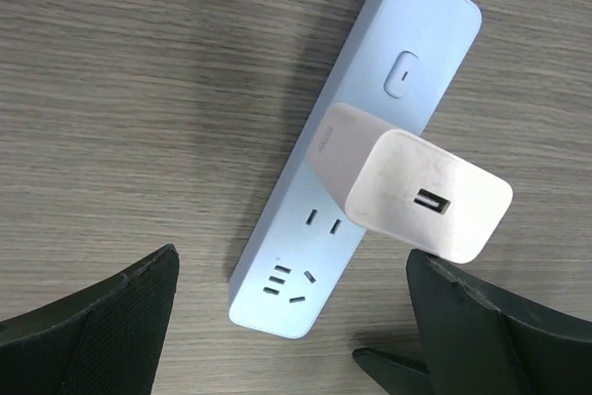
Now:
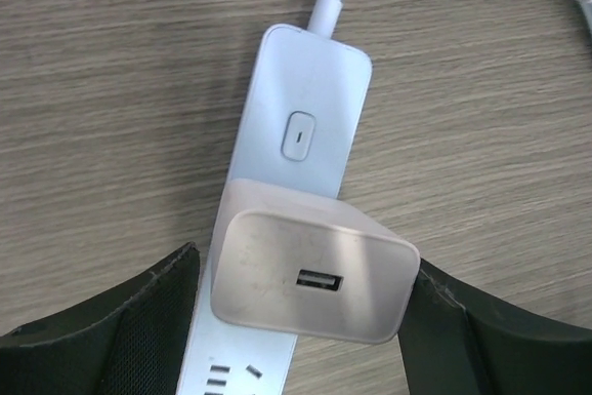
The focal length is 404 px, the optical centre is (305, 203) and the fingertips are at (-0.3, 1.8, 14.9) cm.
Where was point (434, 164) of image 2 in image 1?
[485, 123]
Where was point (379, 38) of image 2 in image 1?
out of view
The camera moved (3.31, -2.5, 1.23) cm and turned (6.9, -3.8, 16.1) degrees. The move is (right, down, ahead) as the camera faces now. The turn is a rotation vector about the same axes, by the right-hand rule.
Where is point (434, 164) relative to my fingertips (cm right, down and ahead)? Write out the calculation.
In image 1: (485, 123)
Lens distortion: small
Without the rotation = (485, 123) rotated by (-6.9, 3.8, -16.1) degrees = (490, 120)
Disparity in x = 490 - 434 = 56 px
Pixels from centre = 490 - 305 = 185 px
Depth = (focal length * move right - pixels from centre * move ahead) / disparity = (404 * 3.31 - 185 * 1.23) / 56 = (1337.24 - 227.55) / 56 = 1109.69 / 56 = 19.8 cm
Right of the camera = (x - centre x) * depth / focal length = (434 - 305) * 19.8 / 404 = 6.3 cm
Down from the camera = (y - centre y) * depth / focal length = (164 - 203) * 19.8 / 404 = -1.9 cm
Offset = (right, down, depth) - fingertips = (6.3, -1.9, 19.8) - (-0.3, 1.8, 14.9) = (6.6, -3.7, 4.9) cm
Is that point where the fingertips would close? no
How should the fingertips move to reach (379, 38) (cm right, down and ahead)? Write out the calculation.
In image 1: out of view, so can't triangulate
Depth ≈ 18.0 cm
Right of the camera = (x - centre x) * depth / focal length = (379 - 305) * 18.0 / 404 = 3.3 cm
Down from the camera = (y - centre y) * depth / focal length = (38 - 203) * 18.0 / 404 = -7.4 cm
Offset = (right, down, depth) - fingertips = (3.3, -7.4, 18.0) - (-0.3, 1.8, 14.9) = (3.6, -9.2, 3.1) cm
Is that point where the fingertips would close? no
